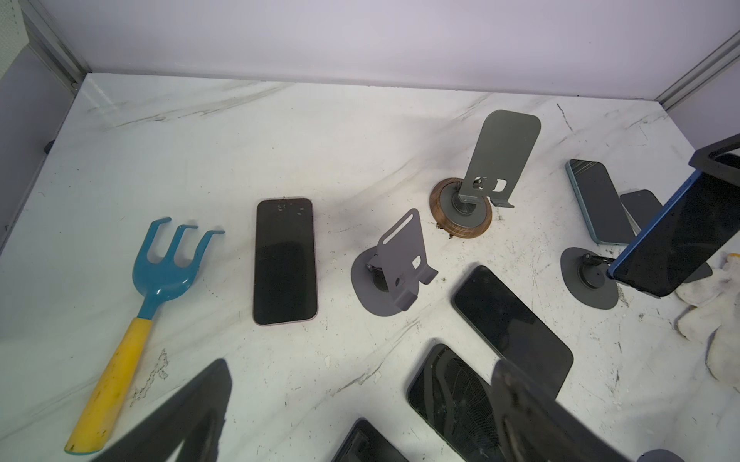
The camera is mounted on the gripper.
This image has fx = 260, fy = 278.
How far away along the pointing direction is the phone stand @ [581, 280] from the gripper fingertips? 229 millimeters
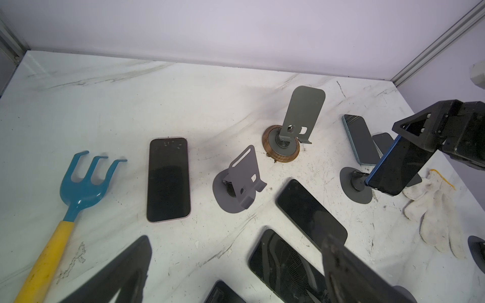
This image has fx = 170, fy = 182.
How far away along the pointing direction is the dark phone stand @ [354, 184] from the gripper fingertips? 256 millimeters
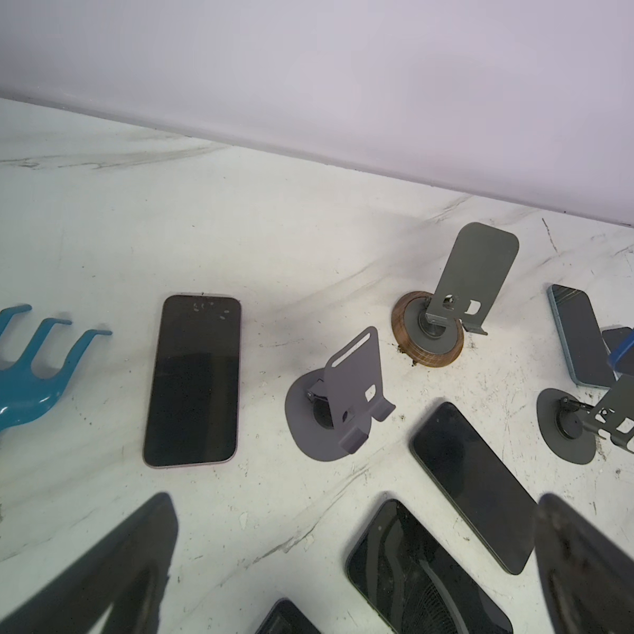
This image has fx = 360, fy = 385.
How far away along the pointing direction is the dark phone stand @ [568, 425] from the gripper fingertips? 259 millimeters
